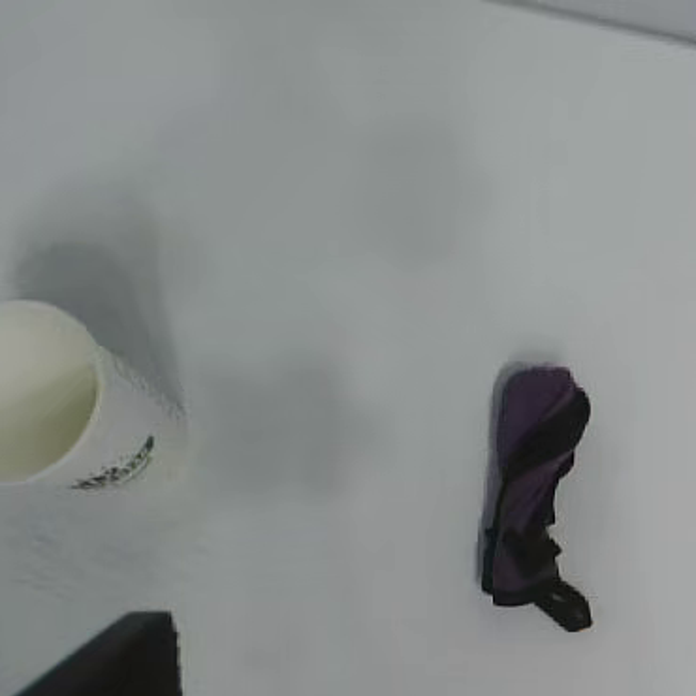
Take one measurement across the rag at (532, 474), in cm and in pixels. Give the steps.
Physical span ≈ 12.7 cm
Endpoints: (532, 363), (534, 606)
Span in pixels = √((534 − 532)² + (606 − 363)²) = 243 px
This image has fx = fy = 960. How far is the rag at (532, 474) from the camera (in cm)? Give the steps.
Depth = focal length × physical span / span in pixels = 960 × 12.7 / 243 = 50.2 cm
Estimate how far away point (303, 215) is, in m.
0.562
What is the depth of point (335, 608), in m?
0.501
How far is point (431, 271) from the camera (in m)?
0.541
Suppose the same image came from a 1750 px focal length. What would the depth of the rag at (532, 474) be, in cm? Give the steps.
Depth = focal length × physical span / span in pixels = 1750 × 12.7 / 243 = 91.5 cm
